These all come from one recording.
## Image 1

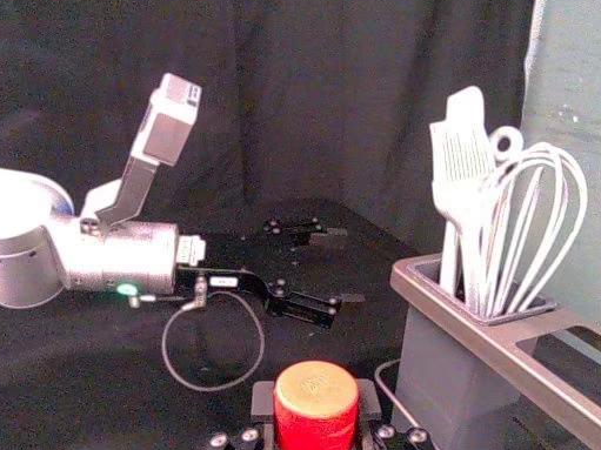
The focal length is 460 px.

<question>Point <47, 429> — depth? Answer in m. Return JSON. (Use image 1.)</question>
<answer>{"estimate_m": 0.350}</answer>
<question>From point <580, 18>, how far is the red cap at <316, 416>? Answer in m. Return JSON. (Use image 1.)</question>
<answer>{"estimate_m": 0.826}</answer>
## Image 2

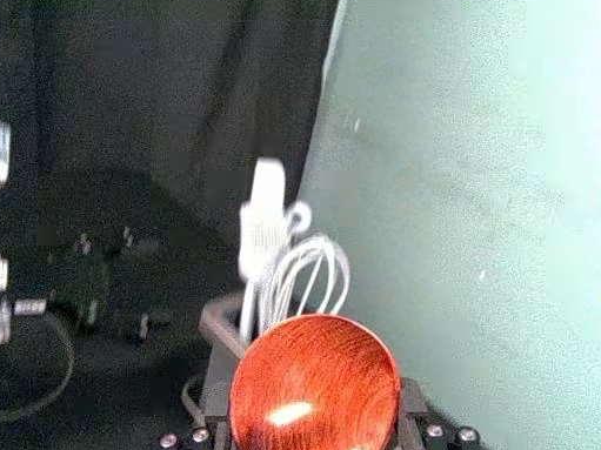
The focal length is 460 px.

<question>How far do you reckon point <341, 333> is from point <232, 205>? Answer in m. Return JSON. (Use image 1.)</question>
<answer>{"estimate_m": 0.422}</answer>
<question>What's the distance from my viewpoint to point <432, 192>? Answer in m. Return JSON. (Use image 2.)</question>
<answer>{"estimate_m": 0.810}</answer>
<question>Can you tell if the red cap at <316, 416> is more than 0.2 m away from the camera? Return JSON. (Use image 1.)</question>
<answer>{"estimate": false}</answer>
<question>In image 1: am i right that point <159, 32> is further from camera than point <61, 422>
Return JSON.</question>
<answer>{"estimate": true}</answer>
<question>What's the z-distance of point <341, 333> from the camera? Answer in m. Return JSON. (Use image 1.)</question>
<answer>{"estimate_m": 0.484}</answer>
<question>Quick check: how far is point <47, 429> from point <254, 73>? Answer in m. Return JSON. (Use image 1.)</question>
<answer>{"estimate_m": 0.604}</answer>
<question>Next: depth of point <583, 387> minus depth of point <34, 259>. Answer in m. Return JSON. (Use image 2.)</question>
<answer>{"estimate_m": 0.334}</answer>
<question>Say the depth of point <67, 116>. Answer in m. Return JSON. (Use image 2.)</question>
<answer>{"estimate_m": 0.752}</answer>
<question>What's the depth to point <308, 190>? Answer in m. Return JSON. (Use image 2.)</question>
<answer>{"estimate_m": 0.991}</answer>
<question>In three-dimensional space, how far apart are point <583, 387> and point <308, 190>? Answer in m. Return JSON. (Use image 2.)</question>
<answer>{"estimate_m": 0.590}</answer>
